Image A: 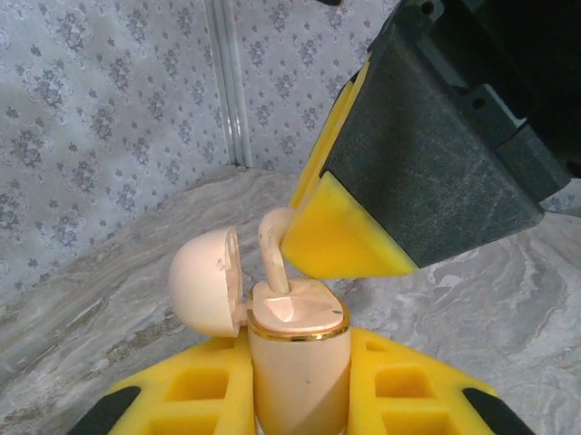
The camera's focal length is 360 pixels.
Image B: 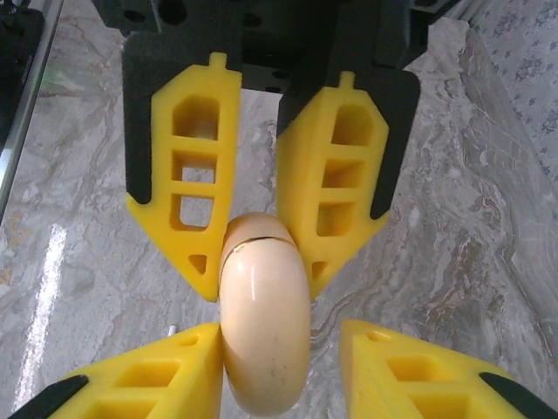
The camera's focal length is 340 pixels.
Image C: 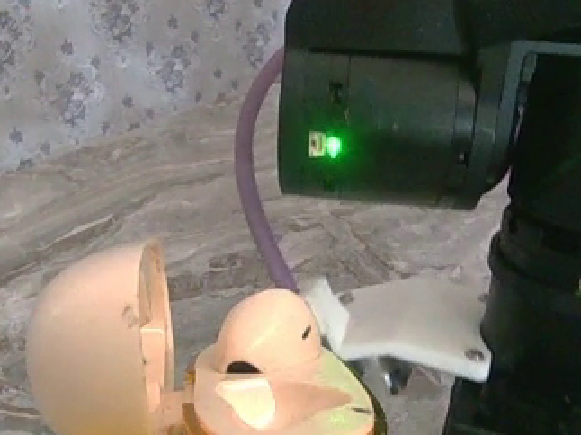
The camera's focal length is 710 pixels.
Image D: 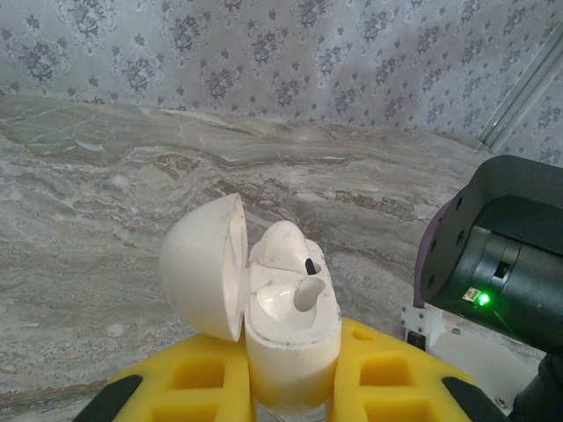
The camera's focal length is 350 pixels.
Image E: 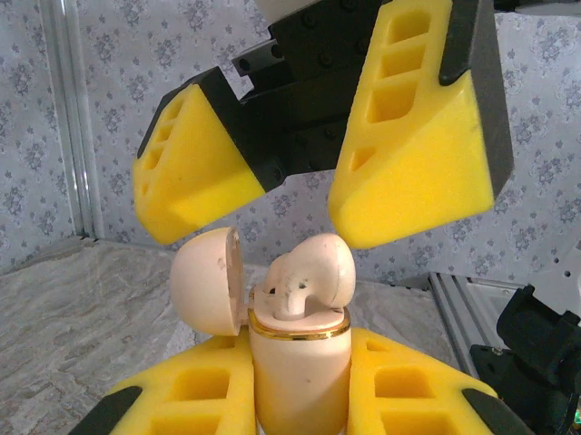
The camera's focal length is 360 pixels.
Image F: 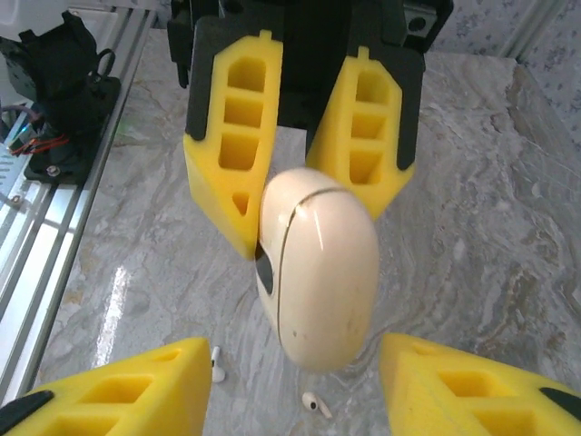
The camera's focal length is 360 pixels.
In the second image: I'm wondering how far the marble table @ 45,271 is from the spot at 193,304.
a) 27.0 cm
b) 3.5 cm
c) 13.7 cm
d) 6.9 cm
c) 13.7 cm
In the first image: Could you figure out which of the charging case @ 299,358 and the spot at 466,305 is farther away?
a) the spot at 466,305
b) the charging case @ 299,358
a) the spot at 466,305
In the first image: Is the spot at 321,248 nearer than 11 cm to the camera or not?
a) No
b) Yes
b) Yes
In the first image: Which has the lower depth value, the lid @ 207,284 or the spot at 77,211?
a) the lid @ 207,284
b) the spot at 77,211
a) the lid @ 207,284
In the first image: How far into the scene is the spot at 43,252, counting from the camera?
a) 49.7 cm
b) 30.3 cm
a) 49.7 cm
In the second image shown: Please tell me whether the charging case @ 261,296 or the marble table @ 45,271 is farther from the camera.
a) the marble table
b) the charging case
a) the marble table
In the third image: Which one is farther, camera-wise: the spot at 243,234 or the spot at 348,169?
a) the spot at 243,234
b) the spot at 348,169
a) the spot at 243,234
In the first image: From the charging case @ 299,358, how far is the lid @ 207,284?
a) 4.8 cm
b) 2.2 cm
b) 2.2 cm
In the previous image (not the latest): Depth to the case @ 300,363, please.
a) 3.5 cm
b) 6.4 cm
b) 6.4 cm
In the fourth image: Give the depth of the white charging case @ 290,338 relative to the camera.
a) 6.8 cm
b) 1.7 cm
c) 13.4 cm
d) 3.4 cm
a) 6.8 cm
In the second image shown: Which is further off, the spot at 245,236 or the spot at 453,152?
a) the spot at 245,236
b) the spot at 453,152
b) the spot at 453,152
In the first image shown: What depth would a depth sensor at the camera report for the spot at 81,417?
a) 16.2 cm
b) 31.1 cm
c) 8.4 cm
b) 31.1 cm
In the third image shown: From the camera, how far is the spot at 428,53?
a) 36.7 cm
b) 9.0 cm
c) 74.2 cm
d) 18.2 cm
d) 18.2 cm
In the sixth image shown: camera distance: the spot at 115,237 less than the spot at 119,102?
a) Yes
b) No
a) Yes
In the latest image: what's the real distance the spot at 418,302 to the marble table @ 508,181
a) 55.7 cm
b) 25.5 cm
b) 25.5 cm
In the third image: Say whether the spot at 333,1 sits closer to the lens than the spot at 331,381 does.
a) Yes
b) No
b) No
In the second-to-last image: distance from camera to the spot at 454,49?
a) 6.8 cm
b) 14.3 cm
a) 6.8 cm
